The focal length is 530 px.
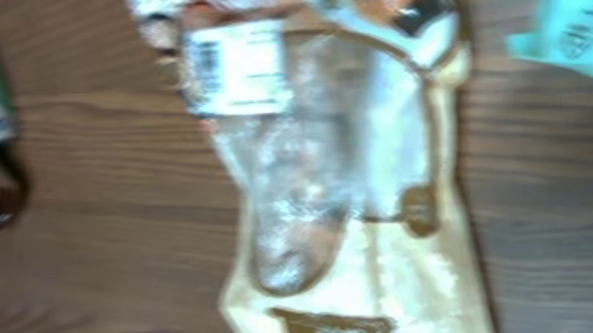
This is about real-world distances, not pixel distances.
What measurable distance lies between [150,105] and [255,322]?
139mm

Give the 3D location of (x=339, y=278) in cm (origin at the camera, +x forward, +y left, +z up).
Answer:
(25.3, -2.1, -5.3)

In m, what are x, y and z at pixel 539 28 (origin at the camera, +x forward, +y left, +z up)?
(0.193, -0.092, 0.052)

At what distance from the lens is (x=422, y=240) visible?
0.761 feet

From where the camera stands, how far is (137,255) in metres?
0.369

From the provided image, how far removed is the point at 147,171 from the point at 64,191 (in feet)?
0.278

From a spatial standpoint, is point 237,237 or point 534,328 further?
point 237,237

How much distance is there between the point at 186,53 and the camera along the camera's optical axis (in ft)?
0.852

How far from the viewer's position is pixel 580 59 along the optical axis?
0.174m

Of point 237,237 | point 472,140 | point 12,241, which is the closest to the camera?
point 472,140

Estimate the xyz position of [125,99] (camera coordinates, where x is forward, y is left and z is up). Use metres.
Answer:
(0.332, 0.100, 0.040)

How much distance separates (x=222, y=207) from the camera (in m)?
0.316

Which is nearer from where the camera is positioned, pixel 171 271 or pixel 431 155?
pixel 431 155

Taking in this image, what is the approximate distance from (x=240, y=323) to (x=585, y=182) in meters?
0.203

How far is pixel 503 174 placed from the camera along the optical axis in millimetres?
224

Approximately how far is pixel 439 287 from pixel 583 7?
13.1 cm

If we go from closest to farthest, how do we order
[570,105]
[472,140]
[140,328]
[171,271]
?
[570,105] < [472,140] < [171,271] < [140,328]

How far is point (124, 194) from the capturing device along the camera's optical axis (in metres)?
0.358

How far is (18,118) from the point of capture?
392 mm

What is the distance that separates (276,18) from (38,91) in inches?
8.42

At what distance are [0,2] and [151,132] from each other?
0.138 meters

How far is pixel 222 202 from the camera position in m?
0.315

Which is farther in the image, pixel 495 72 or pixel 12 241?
pixel 12 241
